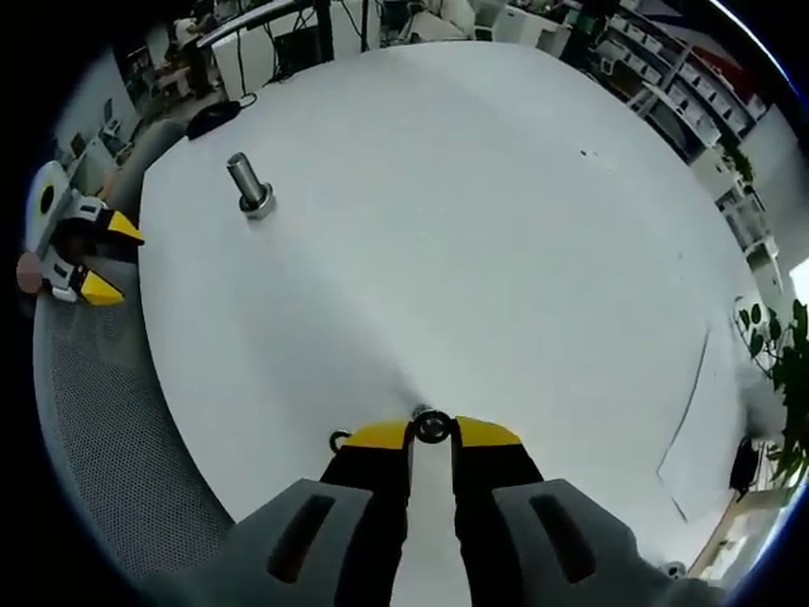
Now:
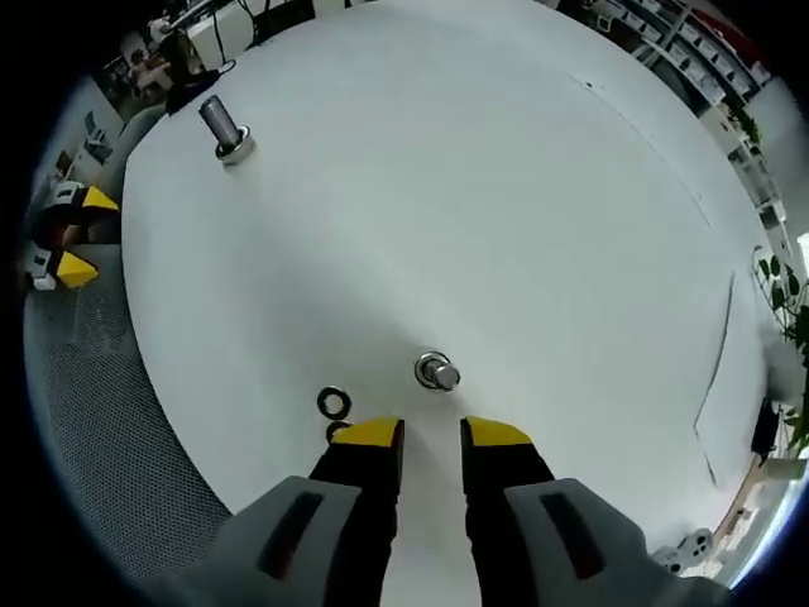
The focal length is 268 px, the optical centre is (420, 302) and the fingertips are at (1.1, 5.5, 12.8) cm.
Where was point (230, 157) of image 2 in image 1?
[253, 212]
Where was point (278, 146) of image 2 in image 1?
[298, 202]
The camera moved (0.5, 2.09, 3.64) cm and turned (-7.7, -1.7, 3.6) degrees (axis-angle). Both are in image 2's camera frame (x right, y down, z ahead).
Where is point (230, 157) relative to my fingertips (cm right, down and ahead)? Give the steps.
Match in image 1: (253, 212)
Lens distortion: too large to triangulate
Estimated depth ≈ 15.7 cm
Right of the camera ≈ -16.0 cm
Down from the camera ≈ -12.2 cm
Offset = (right, down, depth) − fingertips = (-16.0, -12.2, 15.7) − (1.1, 5.5, 12.8) = (-17.1, -17.7, 2.9) cm
If I closed now, would that point be between the fingertips? no
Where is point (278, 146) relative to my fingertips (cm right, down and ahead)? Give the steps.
Match in image 1: (298, 202)
Lens distortion: too large to triangulate
Estimated depth ≈ 17.3 cm
Right of the camera ≈ -11.9 cm
Down from the camera ≈ -13.2 cm
Offset = (right, down, depth) − fingertips = (-11.9, -13.2, 17.3) − (1.1, 5.5, 12.8) = (-13.0, -18.7, 4.5) cm
If I closed now, would that point be between the fingertips? no
